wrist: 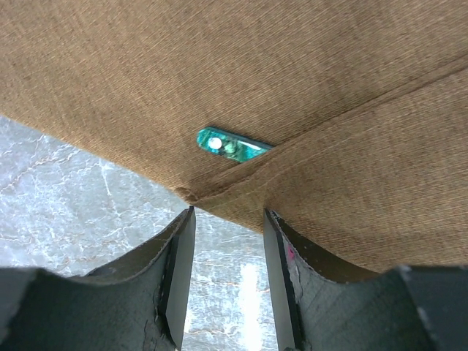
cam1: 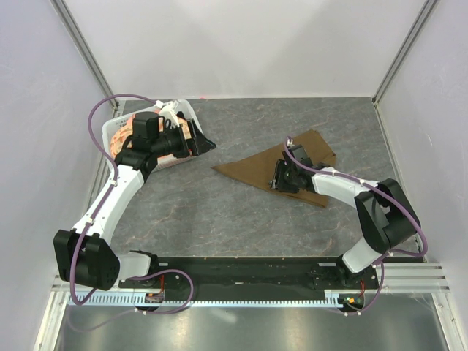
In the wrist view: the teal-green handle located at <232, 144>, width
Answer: 13 millimetres
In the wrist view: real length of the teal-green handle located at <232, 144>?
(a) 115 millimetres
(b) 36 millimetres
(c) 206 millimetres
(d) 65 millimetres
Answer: b
